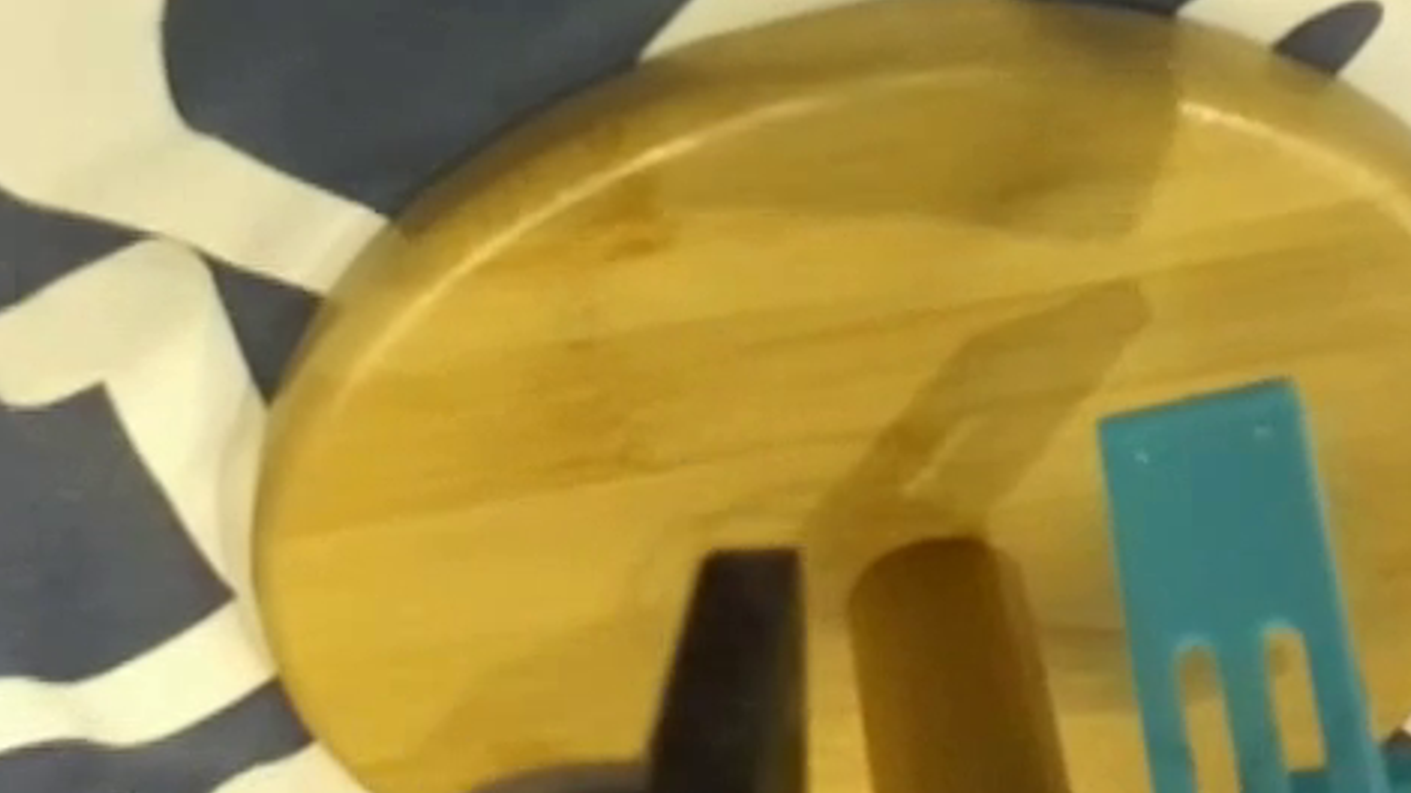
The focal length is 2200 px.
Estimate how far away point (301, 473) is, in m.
0.249
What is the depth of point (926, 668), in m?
0.258
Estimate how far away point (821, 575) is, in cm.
27.1
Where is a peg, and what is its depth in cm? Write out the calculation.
Position in the image: (1223, 548)
Endpoints: (1150, 778), (1387, 743)
Apparent size = √((1387 − 1150)² + (778 − 743)²) = 240 px
Physical size ≈ 2.4 cm
Distance from the camera = focal length × physical size ÷ apparent size = 2200 × 2.4 ÷ 240 = 22.0 cm
